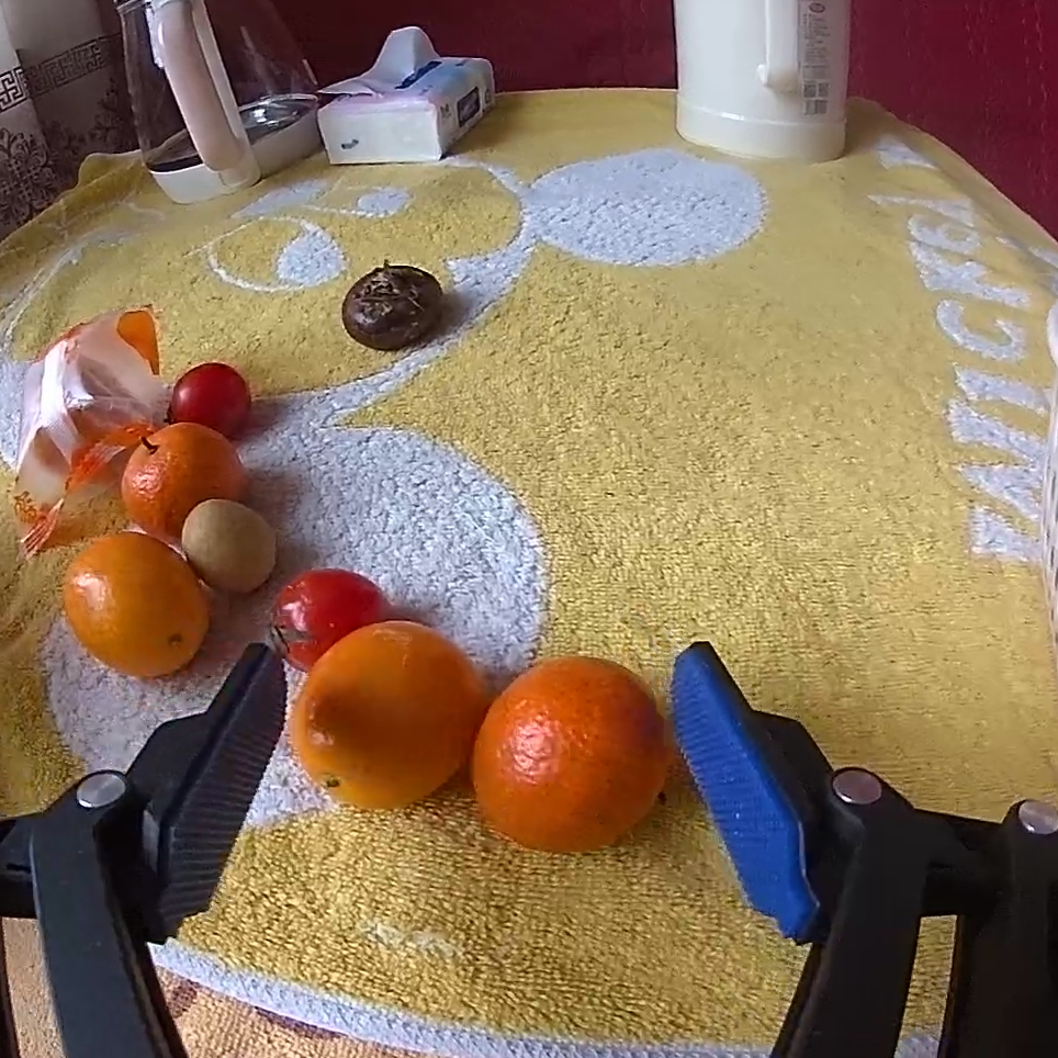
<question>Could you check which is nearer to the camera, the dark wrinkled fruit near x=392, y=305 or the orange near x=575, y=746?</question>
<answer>The orange</answer>
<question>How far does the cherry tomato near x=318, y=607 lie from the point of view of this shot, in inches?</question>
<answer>6.2 in</answer>
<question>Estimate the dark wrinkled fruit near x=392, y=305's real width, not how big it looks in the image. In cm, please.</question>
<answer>4.0 cm</answer>
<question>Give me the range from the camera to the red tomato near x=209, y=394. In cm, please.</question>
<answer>23.0 cm</answer>
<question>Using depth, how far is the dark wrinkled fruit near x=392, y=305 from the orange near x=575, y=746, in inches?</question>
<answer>7.5 in</answer>
